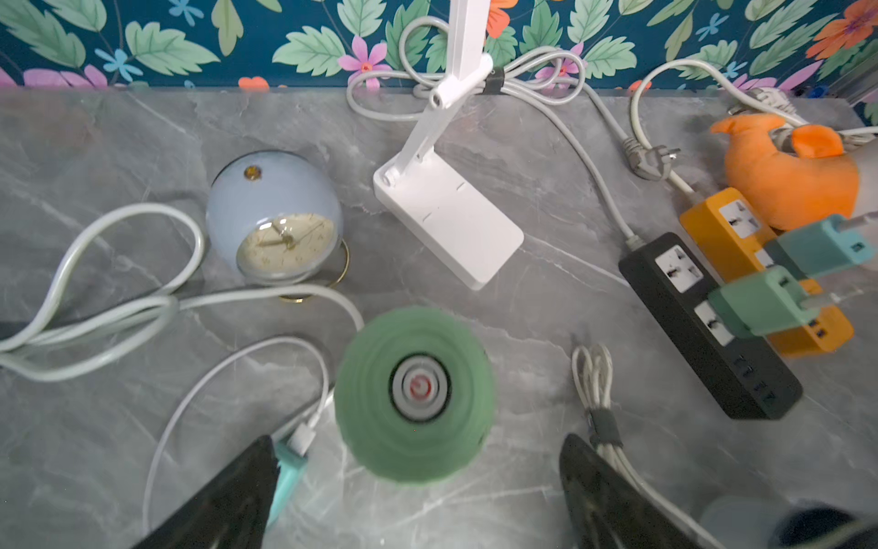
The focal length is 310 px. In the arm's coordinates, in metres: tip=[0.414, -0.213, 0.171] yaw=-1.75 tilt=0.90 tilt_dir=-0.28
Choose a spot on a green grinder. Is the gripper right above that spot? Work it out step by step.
Green grinder: at (412, 394)
Where the gripper would land: (412, 443)
Error right in the image ≈ 0.000 m
Error up in the image ≈ 0.018 m
Image right, in the arm's axes = (cos(yaw), sin(yaw)) = (cos(-1.75), sin(-1.75)) = (-0.178, -0.984)
Image up, in the arm's axes = (-sin(yaw), cos(yaw)) = (0.984, -0.178)
Move = error right × image right + error up × image up = 0.000 × (-0.178, -0.984) + 0.018 × (0.984, -0.178) = (0.018, -0.003) m
Goal = tip + move = (0.414, -0.213) + (0.018, -0.003) = (0.432, -0.216) m
Length of the move = √(0.018² + (-0.003)²) = 0.018 m
Lined up (within 0.02 m)? 0.018 < 0.02, so yes
